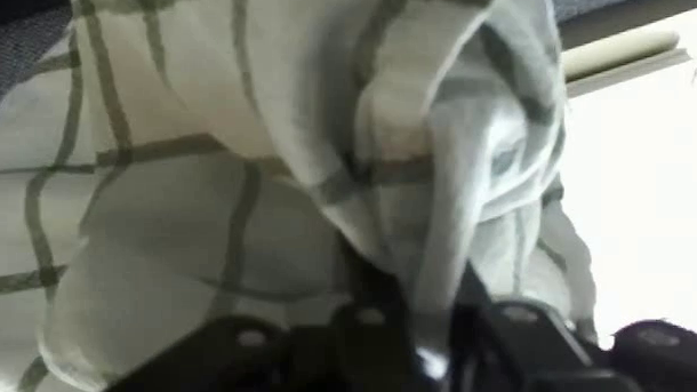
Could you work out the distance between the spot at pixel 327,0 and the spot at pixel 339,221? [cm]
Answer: approx. 3.6 centimetres
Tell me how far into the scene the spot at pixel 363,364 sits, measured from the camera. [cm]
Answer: approx. 11.1 centimetres
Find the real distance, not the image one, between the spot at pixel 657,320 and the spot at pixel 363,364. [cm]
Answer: approx. 4.8 centimetres
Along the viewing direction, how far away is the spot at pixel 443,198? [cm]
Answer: approx. 13.7 centimetres
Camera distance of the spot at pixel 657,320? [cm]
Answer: approx. 13.2 centimetres
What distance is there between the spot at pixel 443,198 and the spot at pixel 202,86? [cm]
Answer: approx. 4.9 centimetres
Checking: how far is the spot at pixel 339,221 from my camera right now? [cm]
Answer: approx. 14.1 centimetres
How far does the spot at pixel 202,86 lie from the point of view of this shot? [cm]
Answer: approx. 15.2 centimetres
